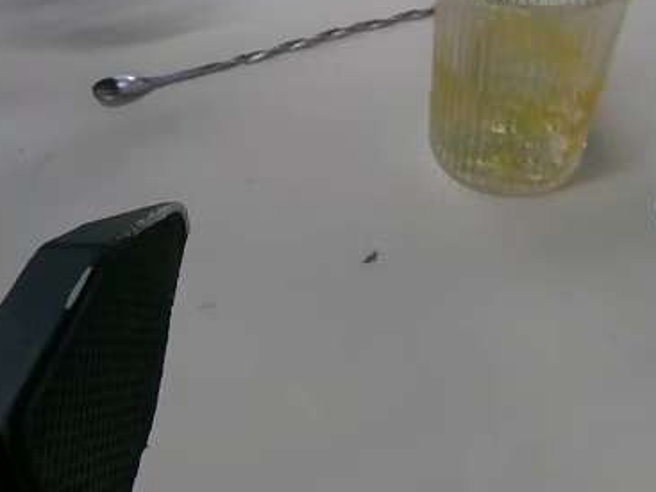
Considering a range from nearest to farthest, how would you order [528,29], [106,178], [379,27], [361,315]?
[528,29] → [361,315] → [106,178] → [379,27]

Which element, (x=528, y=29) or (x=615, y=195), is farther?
(x=615, y=195)

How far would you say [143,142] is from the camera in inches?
12.16

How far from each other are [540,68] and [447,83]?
4.0cm

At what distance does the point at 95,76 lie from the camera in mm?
335

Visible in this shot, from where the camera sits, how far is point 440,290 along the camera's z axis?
0.26 meters

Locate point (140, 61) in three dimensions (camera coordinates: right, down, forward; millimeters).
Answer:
(-92, -90, 340)

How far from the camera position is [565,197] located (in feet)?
0.92

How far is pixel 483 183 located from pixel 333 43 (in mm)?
113

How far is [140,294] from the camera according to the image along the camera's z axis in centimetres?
8.3

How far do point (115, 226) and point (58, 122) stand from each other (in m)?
0.26

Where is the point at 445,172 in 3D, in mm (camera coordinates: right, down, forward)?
(50, -31, 293)

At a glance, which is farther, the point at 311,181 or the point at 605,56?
the point at 311,181

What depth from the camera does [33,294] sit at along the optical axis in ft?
0.23

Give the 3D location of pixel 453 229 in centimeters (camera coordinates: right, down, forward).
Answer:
(4.9, -0.6, 27.6)

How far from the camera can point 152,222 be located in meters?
0.09

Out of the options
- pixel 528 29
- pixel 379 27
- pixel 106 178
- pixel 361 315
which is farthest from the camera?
pixel 379 27

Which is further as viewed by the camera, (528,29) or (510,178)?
(510,178)

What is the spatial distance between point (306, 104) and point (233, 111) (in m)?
0.03

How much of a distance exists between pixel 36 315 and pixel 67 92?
0.29m

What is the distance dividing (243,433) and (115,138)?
148mm

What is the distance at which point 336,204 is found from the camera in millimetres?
285

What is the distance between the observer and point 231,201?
0.29 m
